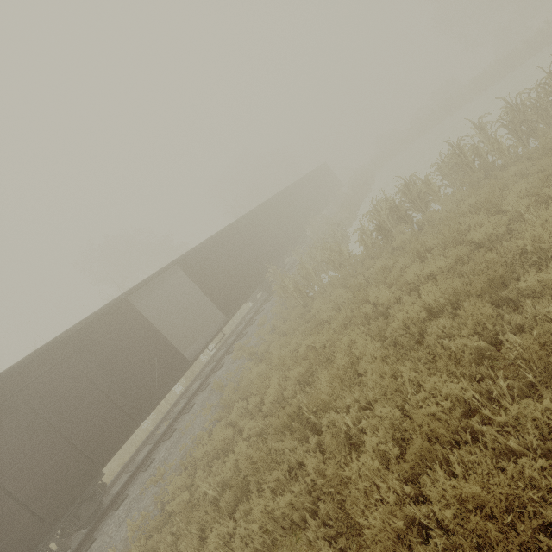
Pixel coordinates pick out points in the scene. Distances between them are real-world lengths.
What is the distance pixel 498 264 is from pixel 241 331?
11.2 m

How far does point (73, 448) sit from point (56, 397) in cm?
146

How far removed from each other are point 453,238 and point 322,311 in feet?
14.4

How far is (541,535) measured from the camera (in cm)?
219

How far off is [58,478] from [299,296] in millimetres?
9687

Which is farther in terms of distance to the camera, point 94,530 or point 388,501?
point 94,530

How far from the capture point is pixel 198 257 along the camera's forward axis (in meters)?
13.3

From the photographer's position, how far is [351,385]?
5.57 meters

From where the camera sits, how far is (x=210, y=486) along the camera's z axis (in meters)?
6.36

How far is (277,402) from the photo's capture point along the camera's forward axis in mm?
7113

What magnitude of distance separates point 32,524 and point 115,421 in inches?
97.6

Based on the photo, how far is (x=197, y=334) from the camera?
1516 centimetres

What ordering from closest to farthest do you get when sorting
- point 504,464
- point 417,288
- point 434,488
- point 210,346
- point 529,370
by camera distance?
point 504,464 < point 434,488 < point 529,370 < point 417,288 < point 210,346

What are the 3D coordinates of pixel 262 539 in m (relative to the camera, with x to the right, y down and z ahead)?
(-0.20, 4.03, 4.22)

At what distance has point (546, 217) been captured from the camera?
5059 mm

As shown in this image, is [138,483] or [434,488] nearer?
[434,488]

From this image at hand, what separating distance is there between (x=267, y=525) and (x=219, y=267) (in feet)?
36.3

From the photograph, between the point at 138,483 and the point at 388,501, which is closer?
the point at 388,501

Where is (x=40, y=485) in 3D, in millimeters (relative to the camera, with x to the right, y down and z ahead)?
(-5715, 5086, 6711)

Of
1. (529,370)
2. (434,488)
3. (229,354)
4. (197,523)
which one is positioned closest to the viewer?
(434,488)

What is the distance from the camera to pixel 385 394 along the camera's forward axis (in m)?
4.61
